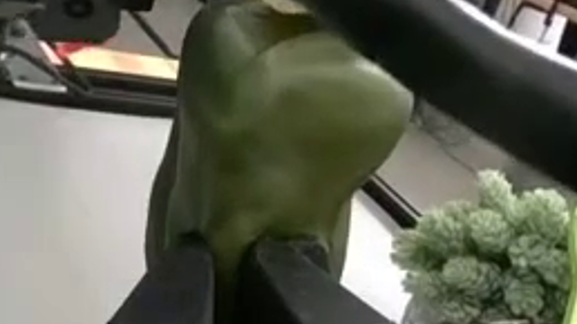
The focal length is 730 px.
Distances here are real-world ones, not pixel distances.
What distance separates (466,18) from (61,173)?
520 mm

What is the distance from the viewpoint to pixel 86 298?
0.430m

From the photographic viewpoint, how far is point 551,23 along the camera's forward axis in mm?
3652

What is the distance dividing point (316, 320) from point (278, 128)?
1.09 inches

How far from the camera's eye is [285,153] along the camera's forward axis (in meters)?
0.099

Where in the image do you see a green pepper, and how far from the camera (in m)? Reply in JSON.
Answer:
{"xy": [271, 132], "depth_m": 0.097}

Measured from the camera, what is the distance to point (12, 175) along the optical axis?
517 mm

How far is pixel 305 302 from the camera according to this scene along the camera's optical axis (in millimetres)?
85

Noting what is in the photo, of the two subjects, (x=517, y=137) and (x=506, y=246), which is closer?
(x=517, y=137)

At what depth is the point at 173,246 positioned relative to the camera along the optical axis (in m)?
0.100

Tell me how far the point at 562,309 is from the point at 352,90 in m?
0.347

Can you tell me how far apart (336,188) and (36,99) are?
584mm

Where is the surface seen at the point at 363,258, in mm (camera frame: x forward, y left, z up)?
(602, -57, -76)

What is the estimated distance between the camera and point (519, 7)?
12.616 ft

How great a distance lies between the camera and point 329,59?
0.099 metres

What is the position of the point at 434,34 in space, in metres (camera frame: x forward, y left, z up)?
(0.063, -0.012, 0.011)
